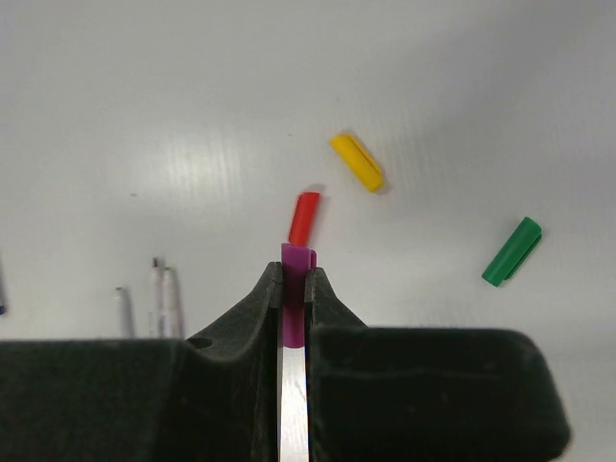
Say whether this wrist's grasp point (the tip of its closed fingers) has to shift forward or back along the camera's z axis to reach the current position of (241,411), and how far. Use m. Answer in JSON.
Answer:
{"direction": "back", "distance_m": 0.110}

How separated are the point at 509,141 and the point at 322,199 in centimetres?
11.5

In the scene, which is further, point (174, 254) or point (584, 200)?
point (174, 254)

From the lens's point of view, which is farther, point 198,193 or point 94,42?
point 94,42

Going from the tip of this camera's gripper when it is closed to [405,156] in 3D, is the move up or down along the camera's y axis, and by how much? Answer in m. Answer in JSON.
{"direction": "up", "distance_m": 0.061}

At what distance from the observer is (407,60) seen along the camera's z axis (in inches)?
9.05

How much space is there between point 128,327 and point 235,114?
0.572 ft

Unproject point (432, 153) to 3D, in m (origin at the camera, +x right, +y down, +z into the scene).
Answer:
(0.070, -0.045, 0.227)

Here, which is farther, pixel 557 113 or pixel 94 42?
pixel 94 42

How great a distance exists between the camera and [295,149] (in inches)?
9.75

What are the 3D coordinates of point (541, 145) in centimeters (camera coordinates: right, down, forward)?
(12.8, -4.7, 21.3)

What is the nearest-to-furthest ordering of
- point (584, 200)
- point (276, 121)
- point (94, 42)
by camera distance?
point (584, 200) < point (276, 121) < point (94, 42)

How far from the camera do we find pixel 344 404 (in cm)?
3.2

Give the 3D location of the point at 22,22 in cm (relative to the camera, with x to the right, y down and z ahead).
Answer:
(-23.5, -16.5, 30.2)

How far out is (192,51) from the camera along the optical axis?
265 mm

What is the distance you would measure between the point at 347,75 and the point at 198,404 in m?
0.237

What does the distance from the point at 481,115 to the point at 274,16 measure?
148mm

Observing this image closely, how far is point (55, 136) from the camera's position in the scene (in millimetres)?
295

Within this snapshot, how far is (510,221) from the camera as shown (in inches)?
8.54

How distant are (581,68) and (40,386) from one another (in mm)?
265

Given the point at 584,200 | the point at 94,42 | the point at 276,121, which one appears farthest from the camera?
the point at 94,42

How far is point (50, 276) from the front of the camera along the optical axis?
0.297 m

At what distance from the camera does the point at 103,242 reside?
28.5 centimetres

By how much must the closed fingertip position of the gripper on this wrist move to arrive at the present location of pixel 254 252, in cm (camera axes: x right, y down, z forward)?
(-3.8, 0.0, 10.6)

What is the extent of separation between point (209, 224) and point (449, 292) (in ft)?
0.536

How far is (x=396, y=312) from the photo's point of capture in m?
0.233

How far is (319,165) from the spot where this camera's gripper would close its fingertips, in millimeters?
111
